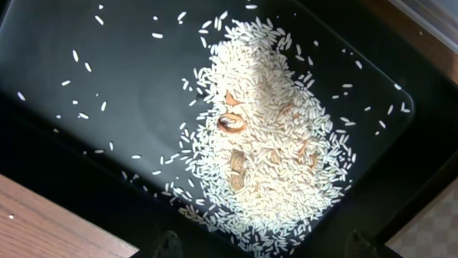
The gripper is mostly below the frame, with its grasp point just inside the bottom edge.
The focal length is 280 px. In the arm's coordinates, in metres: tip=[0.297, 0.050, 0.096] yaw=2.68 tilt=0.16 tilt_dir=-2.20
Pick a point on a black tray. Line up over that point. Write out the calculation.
Black tray: at (50, 27)
Where the gripper would land: (256, 153)
Offset right in the picture ~ -0.127 m
Offset up in the picture ~ 0.080 m
Picture right, in the arm's axes = (cos(yaw), sin(yaw)) = (cos(2.68), sin(2.68)) = (-0.895, 0.445)
Picture up, in the arm's axes = (-sin(yaw), cos(yaw)) = (-0.445, -0.895)
Move = offset right * picture right + offset up * picture up = -0.127 * (-0.895, 0.445) + 0.080 * (-0.445, -0.895) = (0.078, -0.128) m
New position = tip + move = (0.297, 0.050) + (0.078, -0.128) = (0.375, -0.078) m
Distance to move = sqrt(0.078**2 + (-0.128)**2) = 0.150 m
Lined up to begin with (within 0.02 m)? 0.150 >= 0.02, so no
